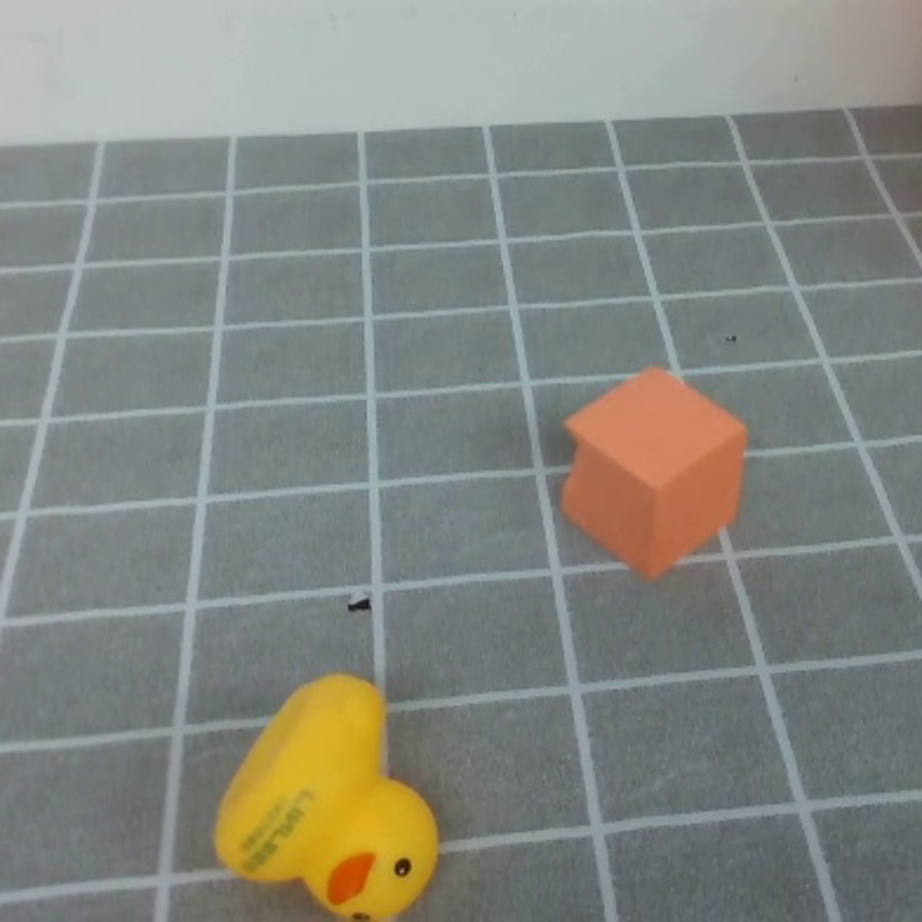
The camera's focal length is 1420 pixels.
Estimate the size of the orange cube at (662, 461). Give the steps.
Actual size ≈ 5.4 cm
Edge pixels: (577, 525), (727, 413)
Size in the image = √((727 − 577)² + (525 − 413)²) = 187 px
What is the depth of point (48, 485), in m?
0.411
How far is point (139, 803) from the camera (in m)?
0.333
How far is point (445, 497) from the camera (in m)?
0.410
